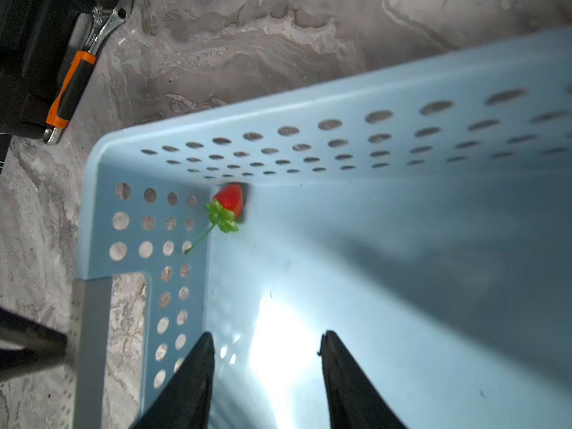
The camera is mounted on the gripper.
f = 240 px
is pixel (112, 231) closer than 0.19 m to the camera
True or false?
True
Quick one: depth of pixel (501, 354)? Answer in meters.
0.114
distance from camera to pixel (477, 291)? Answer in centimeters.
11.9
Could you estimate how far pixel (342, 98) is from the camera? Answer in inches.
2.8
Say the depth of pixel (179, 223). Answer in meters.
0.154
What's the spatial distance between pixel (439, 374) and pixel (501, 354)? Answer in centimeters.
2.7
